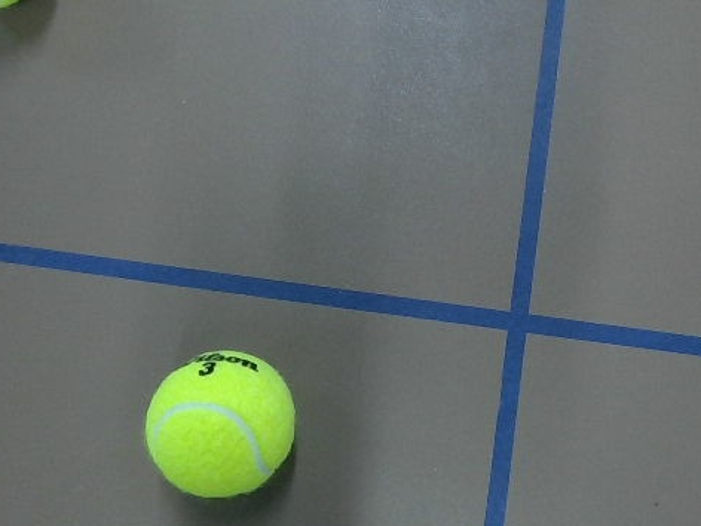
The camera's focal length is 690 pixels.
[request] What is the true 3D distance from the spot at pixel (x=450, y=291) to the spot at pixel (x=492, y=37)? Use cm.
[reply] approx 14.5 centimetres
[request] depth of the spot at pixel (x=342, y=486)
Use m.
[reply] It's about 0.362 metres away.
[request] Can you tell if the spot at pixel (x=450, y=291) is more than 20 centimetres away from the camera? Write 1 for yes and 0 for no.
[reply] 1
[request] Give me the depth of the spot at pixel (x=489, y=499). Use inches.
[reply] Its depth is about 14.0 inches.
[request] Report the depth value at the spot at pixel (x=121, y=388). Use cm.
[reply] The camera is 37.5 centimetres from the spot at pixel (x=121, y=388).
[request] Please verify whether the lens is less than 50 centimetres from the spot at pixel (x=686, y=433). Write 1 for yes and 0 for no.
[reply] 1
